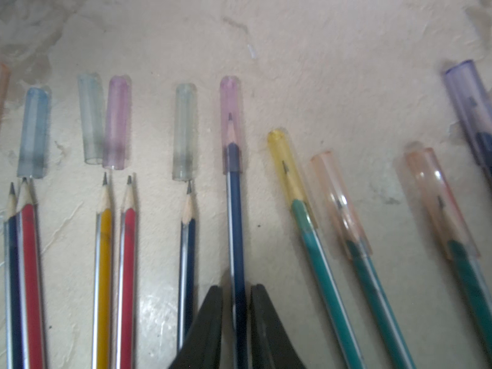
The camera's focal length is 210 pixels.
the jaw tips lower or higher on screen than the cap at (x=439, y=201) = lower
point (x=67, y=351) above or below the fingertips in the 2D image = below
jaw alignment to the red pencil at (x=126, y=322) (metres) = 0.053 left, 0.012 down
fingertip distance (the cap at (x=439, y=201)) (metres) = 0.101
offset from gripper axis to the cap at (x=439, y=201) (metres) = 0.092 right, 0.039 up
